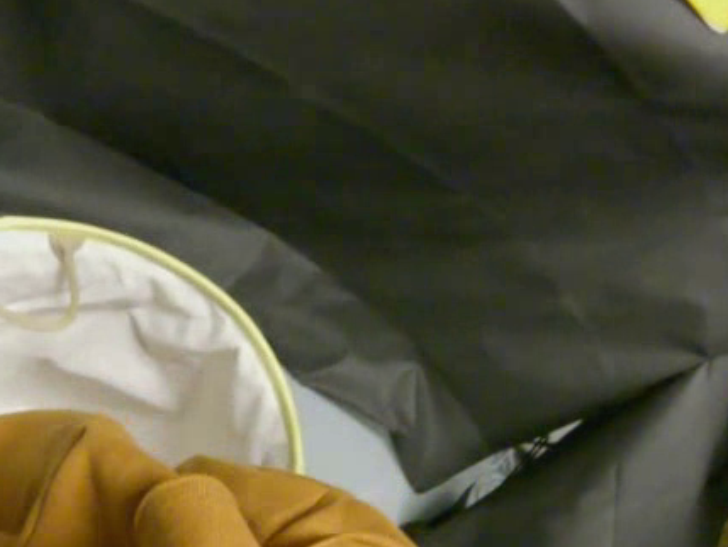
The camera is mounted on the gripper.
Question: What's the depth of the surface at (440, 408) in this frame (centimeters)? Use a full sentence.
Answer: The estimated depth of the surface at (440, 408) from the camera is 100 cm.

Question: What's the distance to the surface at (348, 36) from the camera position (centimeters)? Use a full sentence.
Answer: The surface at (348, 36) appears at a camera distance of 59 cm.

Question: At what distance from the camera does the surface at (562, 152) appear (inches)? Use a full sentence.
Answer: The range from the camera to the surface at (562, 152) is 27 in.

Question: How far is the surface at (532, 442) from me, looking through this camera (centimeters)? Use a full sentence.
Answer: From the lens, the surface at (532, 442) is about 103 cm away.

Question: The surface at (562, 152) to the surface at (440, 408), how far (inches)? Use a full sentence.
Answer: The direct distance between the surface at (562, 152) and the surface at (440, 408) works out to 22 in.

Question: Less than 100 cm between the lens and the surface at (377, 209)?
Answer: yes

